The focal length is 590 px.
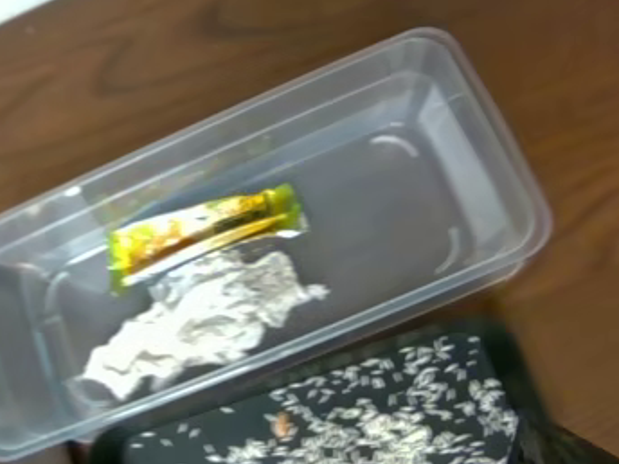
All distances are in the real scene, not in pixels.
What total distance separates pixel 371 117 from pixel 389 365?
6.42 inches

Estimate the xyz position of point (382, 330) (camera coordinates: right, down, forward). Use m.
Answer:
(0.045, 0.063, 0.383)

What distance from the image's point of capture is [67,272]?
1.313ft

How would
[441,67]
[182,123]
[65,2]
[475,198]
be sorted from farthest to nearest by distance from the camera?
[65,2] > [182,123] > [475,198] > [441,67]

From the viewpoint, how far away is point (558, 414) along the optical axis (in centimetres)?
37.6

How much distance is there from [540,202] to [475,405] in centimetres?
14.4

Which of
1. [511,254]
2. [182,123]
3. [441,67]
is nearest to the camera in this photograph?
[511,254]

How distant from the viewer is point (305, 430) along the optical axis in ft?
1.24

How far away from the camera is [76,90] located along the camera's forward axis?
44.4 cm

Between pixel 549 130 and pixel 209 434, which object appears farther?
pixel 549 130

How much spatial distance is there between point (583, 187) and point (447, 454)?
19.0cm

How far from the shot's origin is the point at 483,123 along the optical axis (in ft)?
1.02

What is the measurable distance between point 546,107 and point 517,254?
6.49 inches

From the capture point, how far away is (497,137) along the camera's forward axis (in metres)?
0.31

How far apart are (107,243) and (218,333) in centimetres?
10.8

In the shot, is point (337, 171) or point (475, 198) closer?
point (475, 198)

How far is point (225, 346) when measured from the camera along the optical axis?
1.206ft

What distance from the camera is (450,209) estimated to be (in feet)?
1.30

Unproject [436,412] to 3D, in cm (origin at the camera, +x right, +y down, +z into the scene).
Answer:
(7.7, 11.3, 37.7)

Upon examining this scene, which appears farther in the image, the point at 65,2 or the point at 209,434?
the point at 65,2

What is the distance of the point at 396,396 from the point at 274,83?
0.23m

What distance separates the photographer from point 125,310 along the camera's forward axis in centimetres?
39.1

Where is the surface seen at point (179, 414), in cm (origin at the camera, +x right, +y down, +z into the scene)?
(-8.8, 12.4, 38.4)
